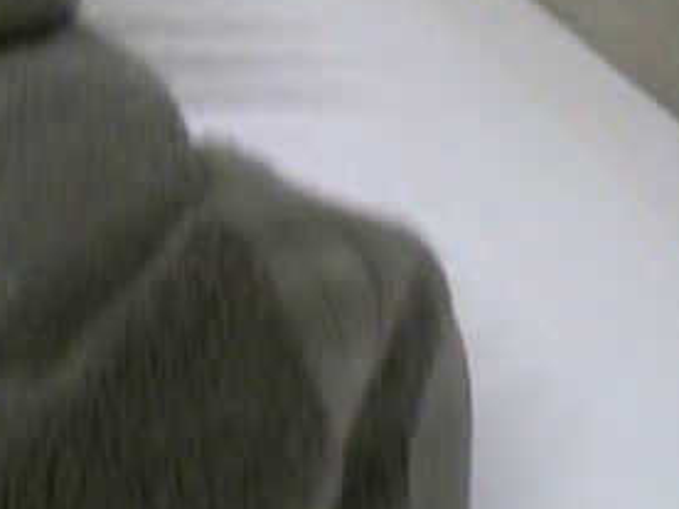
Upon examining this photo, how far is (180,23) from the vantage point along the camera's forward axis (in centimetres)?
43.7

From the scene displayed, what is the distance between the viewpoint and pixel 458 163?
463 mm

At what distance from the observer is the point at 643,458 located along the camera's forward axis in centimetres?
35.5

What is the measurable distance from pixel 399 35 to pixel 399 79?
0.212ft

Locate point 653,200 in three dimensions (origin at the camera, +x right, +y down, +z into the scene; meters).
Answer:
(0.175, -0.031, 0.547)

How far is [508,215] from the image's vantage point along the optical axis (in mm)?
446

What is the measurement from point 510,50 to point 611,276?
235mm

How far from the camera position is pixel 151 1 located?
44.0cm

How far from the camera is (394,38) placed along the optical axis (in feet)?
1.805

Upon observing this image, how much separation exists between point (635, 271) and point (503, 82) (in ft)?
0.533

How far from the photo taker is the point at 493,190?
0.460 metres

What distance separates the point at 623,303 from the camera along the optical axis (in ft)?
1.426

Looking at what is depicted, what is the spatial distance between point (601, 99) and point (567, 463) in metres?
0.375

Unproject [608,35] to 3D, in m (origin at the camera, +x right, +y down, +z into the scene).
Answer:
(0.204, -0.166, 0.725)

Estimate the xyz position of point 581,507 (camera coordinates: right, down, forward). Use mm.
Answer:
(77, 80, 320)

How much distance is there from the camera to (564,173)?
0.517 m
